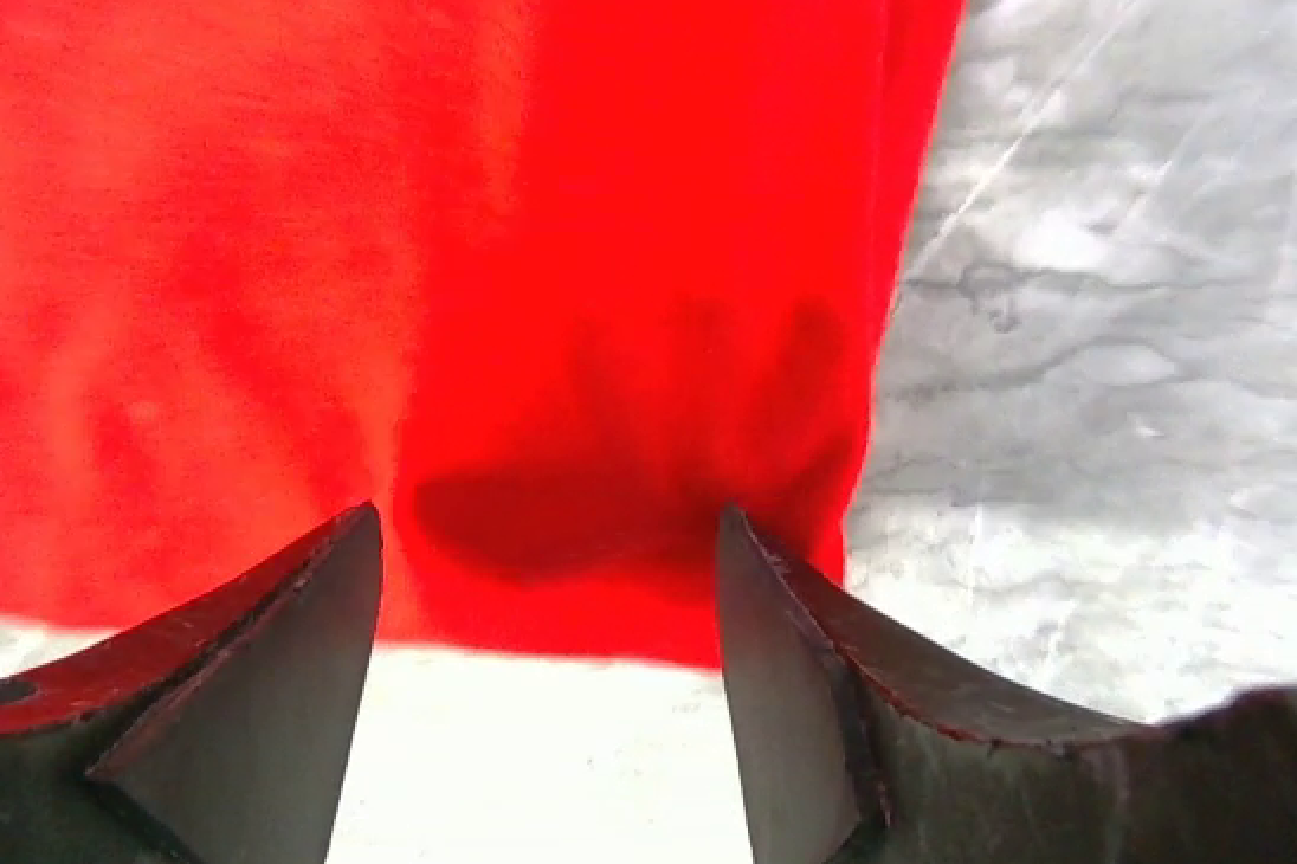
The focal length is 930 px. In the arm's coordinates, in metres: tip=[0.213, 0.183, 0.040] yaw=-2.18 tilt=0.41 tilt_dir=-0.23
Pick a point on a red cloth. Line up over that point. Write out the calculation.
Red cloth: pixel (256, 195)
Spot straight below the gripper: (558, 490)
Error right in the picture ~ -0.048 m
Error up in the picture ~ 0.049 m
Picture right, in the arm's axes = (cos(yaw), sin(yaw)) = (cos(-2.18), sin(-2.18)) = (-0.572, -0.820)
Picture up, in the arm's axes = (-sin(yaw), cos(yaw)) = (0.820, -0.572)
Move = error right * picture right + error up * picture up = -0.048 * (-0.572, -0.820) + 0.049 * (0.820, -0.572) = (0.068, 0.011) m
Target = tip + move = (0.213, 0.183) + (0.068, 0.011) = (0.281, 0.194) m
Distance to move = sqrt(0.068**2 + 0.011**2) = 0.069 m
Already lined up (within 0.02 m)? 0.069 >= 0.02, so no
